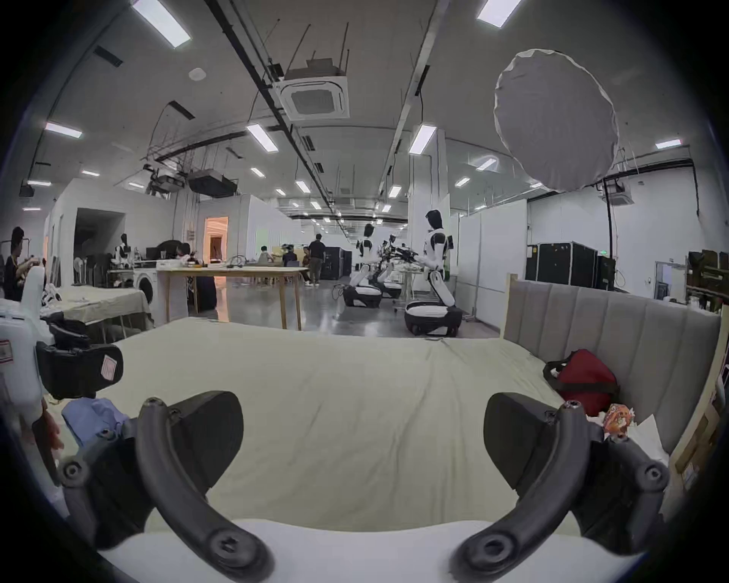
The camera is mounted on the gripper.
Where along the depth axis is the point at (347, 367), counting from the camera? Estimated at 749 mm.
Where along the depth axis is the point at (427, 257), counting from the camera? Estimated at 2471 mm.
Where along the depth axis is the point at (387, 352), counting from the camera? Estimated at 902 mm.
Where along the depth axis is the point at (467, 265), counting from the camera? Estimated at 3442 mm.
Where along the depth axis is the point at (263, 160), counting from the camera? Estimated at 6619 mm.
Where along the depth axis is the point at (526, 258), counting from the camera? Estimated at 2124 mm.
